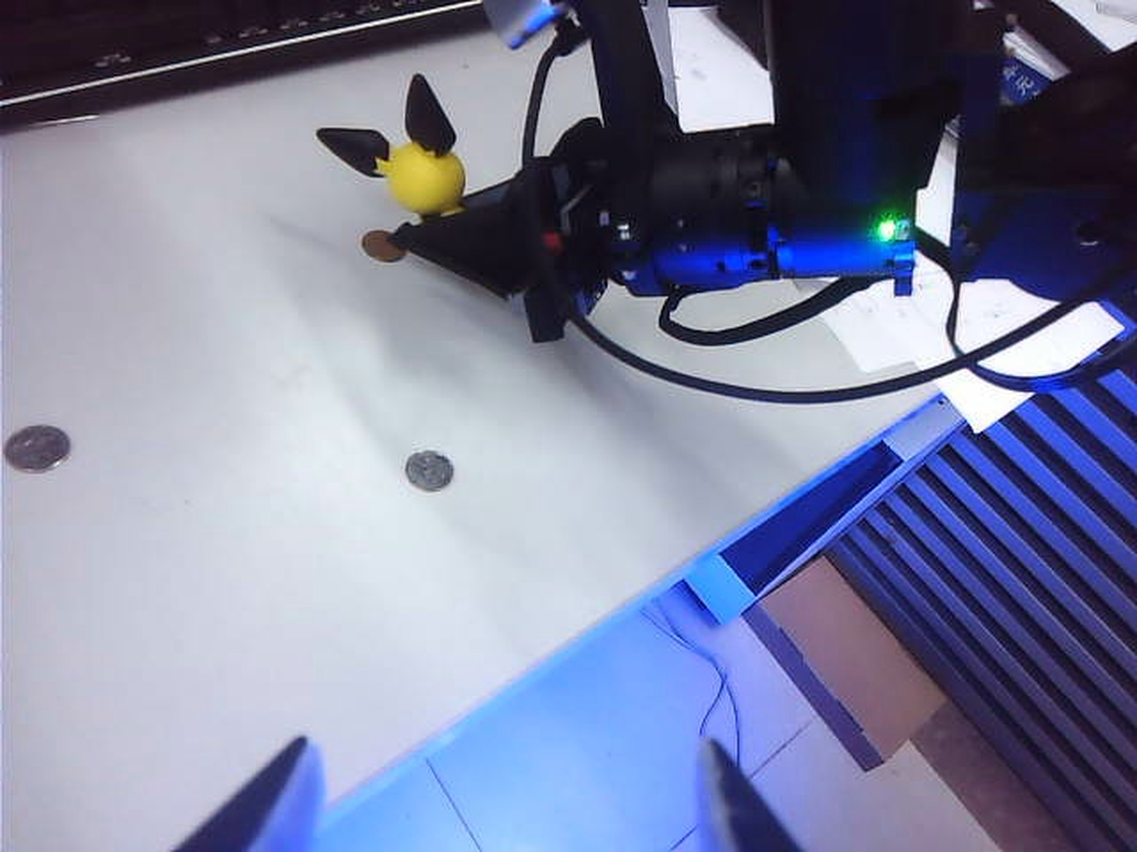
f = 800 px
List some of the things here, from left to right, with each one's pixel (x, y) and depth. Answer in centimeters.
silver coin: [41, 448]; 27.5 cm
black keyboard: [59, 59]; 35.1 cm
silver coin: [429, 471]; 31.7 cm
cardboard box: [855, 673]; 126.1 cm

